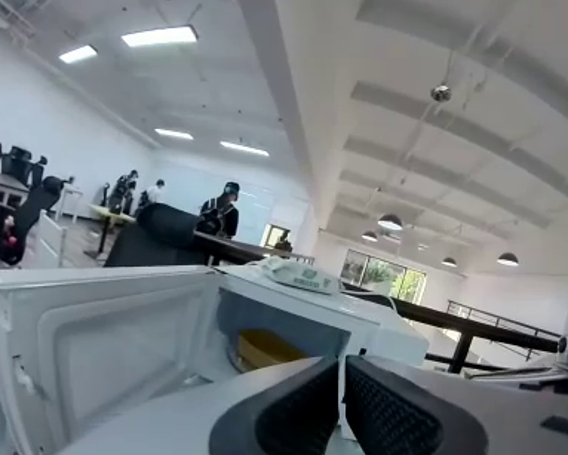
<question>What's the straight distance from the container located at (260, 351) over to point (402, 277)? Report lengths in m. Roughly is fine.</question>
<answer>6.3 metres</answer>
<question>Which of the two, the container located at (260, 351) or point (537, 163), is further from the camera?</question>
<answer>point (537, 163)</answer>
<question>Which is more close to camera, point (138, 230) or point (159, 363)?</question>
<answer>point (159, 363)</answer>
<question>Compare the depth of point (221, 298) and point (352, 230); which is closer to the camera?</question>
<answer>point (221, 298)</answer>
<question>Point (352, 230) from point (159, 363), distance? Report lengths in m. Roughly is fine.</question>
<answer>6.4 metres</answer>
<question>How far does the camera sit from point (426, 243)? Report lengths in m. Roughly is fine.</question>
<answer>5.8 metres</answer>
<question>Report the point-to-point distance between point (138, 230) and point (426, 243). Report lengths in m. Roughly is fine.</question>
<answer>6.9 metres</answer>
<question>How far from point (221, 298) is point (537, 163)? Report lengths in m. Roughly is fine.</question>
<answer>5.0 metres</answer>
